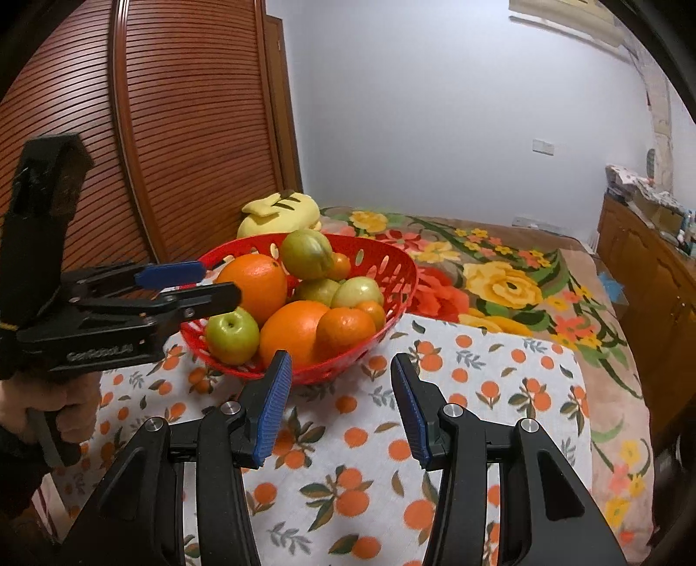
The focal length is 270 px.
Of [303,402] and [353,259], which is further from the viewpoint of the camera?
[353,259]

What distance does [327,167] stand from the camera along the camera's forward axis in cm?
211.4

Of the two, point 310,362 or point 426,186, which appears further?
point 426,186

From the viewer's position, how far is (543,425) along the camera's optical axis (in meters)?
0.184

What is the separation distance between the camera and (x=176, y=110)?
2.060 ft

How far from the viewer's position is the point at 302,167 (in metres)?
2.205

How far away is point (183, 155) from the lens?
0.724 meters

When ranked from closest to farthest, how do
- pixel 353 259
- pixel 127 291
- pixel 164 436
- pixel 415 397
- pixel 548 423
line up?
pixel 164 436, pixel 415 397, pixel 127 291, pixel 548 423, pixel 353 259

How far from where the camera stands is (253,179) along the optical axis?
107.0 centimetres

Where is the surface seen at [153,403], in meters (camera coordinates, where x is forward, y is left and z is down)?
(0.242, 0.225, 0.138)

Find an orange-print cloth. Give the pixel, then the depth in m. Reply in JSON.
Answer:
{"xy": [479, 392], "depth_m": 0.235}

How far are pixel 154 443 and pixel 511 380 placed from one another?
308 millimetres

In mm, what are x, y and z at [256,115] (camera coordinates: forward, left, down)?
(967, 375, -766)

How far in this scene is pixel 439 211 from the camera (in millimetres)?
1939

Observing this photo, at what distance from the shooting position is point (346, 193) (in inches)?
86.67

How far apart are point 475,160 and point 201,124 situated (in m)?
1.717

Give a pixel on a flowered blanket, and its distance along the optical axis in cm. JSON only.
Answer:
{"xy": [500, 279], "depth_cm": 84.2}

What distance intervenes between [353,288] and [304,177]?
7.399 ft
